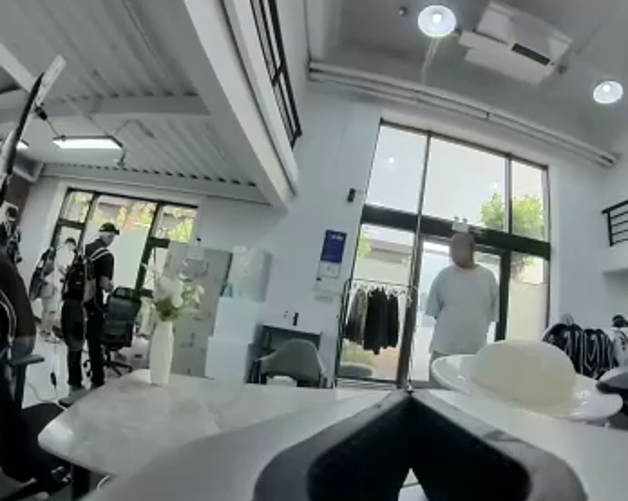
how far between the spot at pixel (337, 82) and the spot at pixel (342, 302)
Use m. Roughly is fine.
Around 3.66 m, point to point.
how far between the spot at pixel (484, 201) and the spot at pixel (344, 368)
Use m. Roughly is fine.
Around 3.71 m, point to point.
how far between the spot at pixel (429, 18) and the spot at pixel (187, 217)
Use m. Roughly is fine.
Around 4.79 m, point to point.
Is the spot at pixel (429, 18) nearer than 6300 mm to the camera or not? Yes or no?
Yes
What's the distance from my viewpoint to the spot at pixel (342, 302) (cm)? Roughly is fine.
Its depth is about 378 cm.
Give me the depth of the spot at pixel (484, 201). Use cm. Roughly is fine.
418 cm from the camera.
